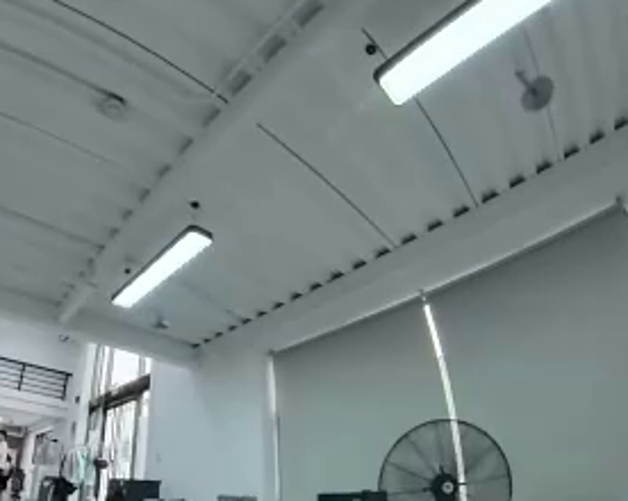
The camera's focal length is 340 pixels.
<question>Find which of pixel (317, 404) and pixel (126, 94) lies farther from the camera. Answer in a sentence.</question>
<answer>Given pixel (317, 404) and pixel (126, 94), the farther one from the lens is pixel (317, 404).</answer>
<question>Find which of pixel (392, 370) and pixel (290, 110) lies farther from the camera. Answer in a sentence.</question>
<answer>Given pixel (392, 370) and pixel (290, 110), the farther one from the lens is pixel (392, 370).</answer>
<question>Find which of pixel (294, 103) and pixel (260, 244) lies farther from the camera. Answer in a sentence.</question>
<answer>Given pixel (294, 103) and pixel (260, 244), the farther one from the lens is pixel (260, 244).</answer>
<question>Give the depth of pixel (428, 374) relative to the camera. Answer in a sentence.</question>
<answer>Pixel (428, 374) appears at a camera distance of 2.82 metres.</answer>
